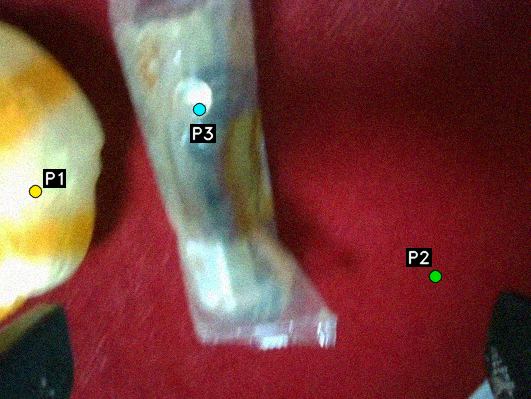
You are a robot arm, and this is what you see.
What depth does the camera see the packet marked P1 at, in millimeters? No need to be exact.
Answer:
152
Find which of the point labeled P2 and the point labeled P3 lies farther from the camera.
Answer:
point labeled P2
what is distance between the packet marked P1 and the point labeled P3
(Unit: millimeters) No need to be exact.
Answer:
53
